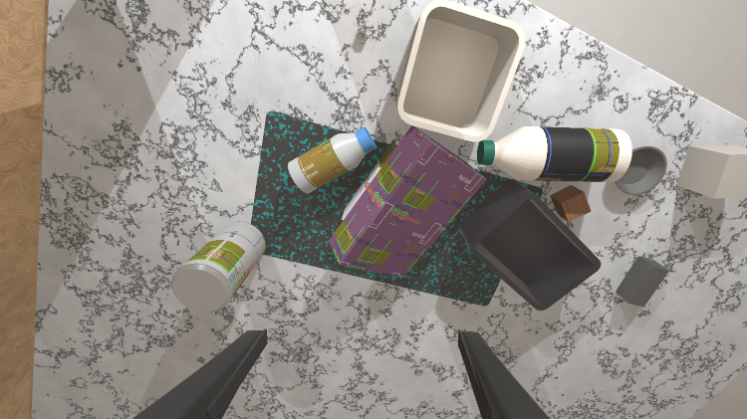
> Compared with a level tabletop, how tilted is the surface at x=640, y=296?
1°
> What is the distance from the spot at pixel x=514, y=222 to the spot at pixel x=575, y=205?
8 centimetres
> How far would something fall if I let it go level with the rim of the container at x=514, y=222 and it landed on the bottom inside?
6 centimetres
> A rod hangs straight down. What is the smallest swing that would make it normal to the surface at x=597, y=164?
7°
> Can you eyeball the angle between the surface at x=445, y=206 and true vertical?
59°
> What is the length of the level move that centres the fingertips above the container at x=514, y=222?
24 centimetres
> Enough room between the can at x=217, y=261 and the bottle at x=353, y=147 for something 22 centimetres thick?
Nope
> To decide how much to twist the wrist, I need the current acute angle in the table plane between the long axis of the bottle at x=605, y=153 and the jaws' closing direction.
2°
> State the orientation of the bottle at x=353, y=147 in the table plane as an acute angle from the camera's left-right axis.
30°
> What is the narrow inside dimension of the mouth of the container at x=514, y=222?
9 centimetres
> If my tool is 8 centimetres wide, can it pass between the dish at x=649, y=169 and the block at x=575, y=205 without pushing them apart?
Nope
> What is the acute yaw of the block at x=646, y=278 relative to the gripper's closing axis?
74°
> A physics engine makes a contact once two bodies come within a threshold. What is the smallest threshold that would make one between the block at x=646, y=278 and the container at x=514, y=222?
10 centimetres
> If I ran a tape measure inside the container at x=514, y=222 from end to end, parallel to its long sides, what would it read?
14 centimetres
